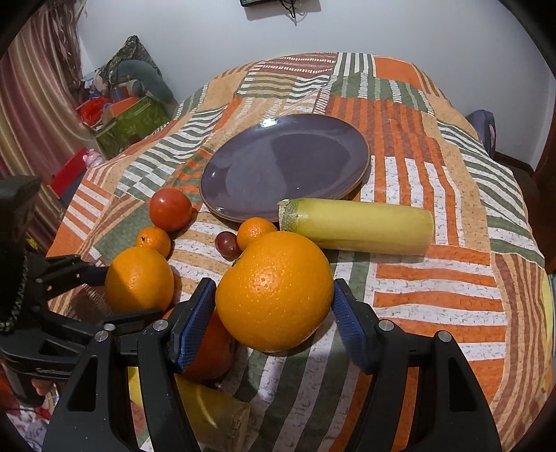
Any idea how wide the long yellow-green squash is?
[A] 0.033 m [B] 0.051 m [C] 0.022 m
A

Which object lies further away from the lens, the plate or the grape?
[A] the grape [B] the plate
B

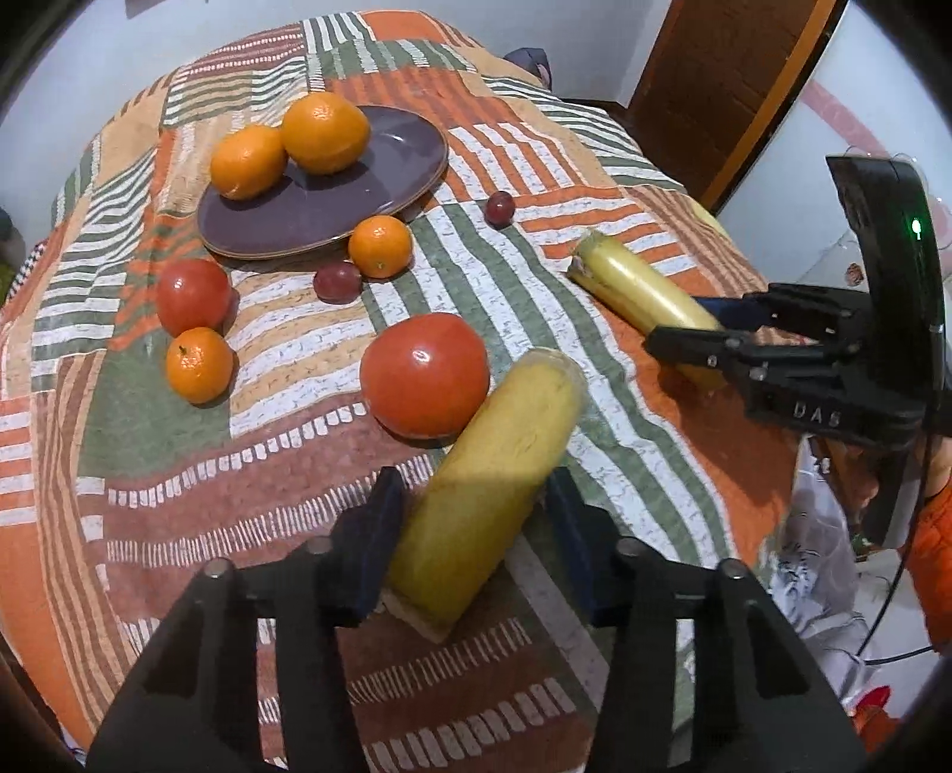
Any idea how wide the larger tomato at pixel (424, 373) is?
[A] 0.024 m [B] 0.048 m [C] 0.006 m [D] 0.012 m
B

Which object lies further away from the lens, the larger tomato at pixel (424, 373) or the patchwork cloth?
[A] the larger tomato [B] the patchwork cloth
B

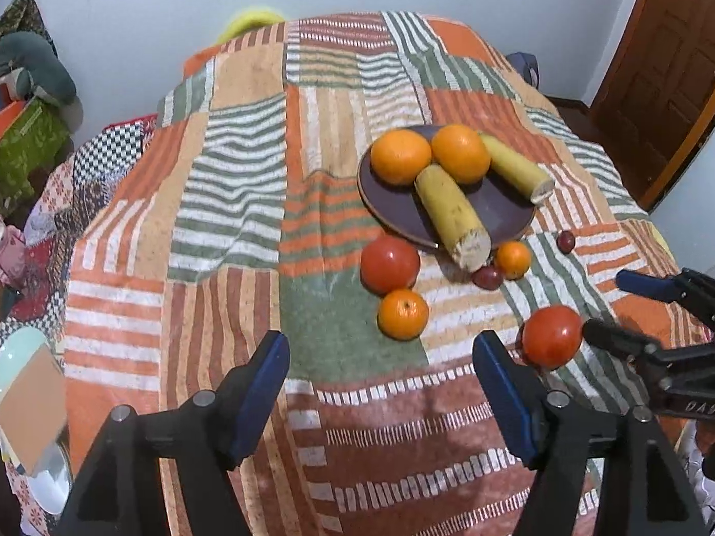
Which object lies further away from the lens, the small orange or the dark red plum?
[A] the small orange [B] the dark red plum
B

